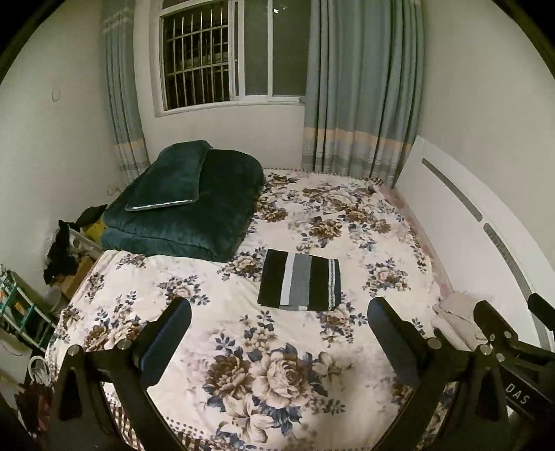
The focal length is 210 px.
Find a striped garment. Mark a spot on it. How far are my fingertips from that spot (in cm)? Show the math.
Where the fingertips would meet: at (281, 290), depth ≈ 13.1 cm
Striped garment: at (300, 285), depth ≈ 76.5 cm
Ahead = object depth − fingertip depth = 76.5 − 13.1 = 63.4 cm
Right of the fingertips ≈ 7.1 cm
Down from the fingertips ≈ 14.9 cm
Total distance = √(ahead² + right² + down²) = √(63.4² + 7.1² + 14.9²) = 65.5 cm
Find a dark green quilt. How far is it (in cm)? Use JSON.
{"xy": [187, 209], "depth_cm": 88.7}
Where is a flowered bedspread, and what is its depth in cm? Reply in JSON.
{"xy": [284, 375], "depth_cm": 55.7}
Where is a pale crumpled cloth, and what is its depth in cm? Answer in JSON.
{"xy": [454, 318], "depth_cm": 56.1}
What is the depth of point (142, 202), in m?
0.859
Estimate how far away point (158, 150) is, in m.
1.662
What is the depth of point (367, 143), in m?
1.429
